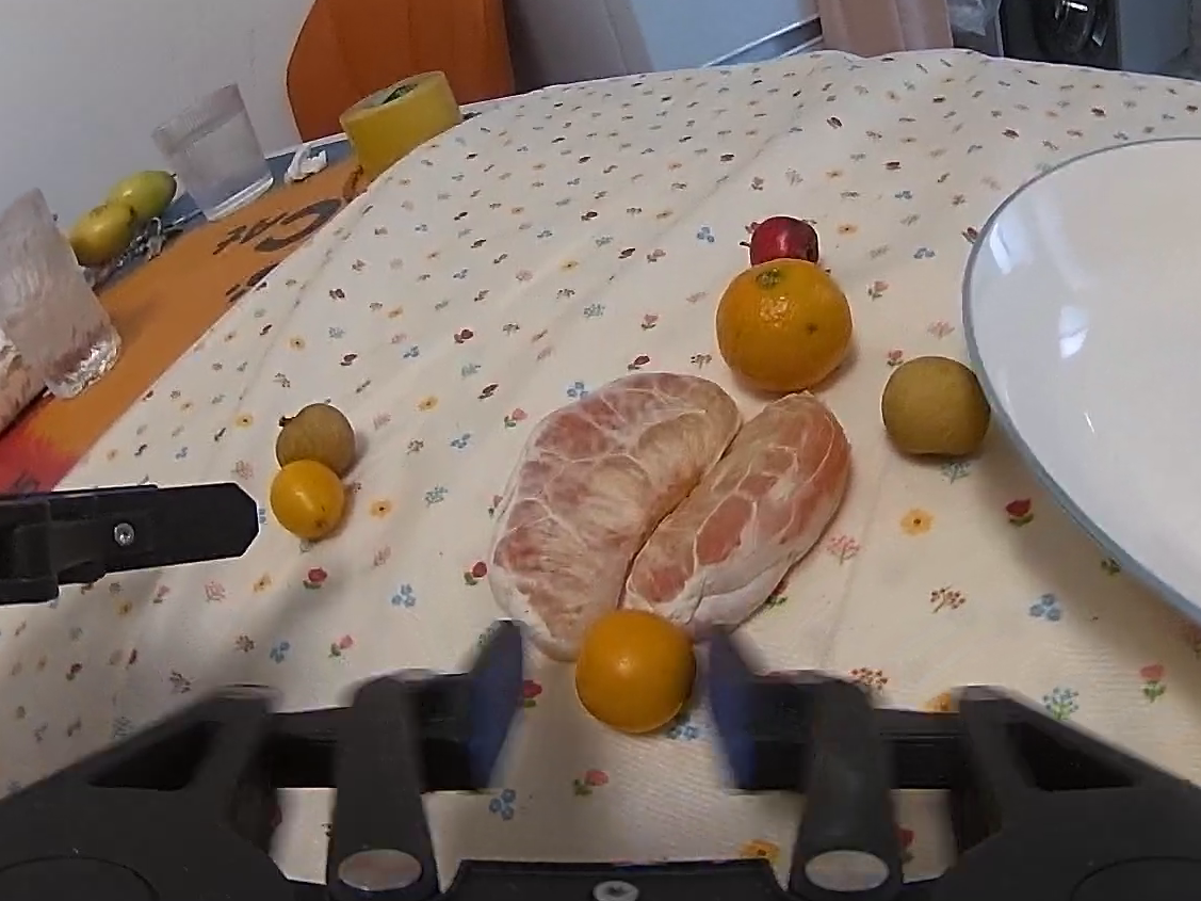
Query: would the kumquat be more than 0.04 meters across
(yes/no)
Result: No
Query: Out of the pomelo and the kumquat, which one is the farther away?
Result: pomelo
Query: Now find how far the kumquat located at (632, 670) is from the pomelo located at (667, 482). Answer in metres.
Result: 0.061
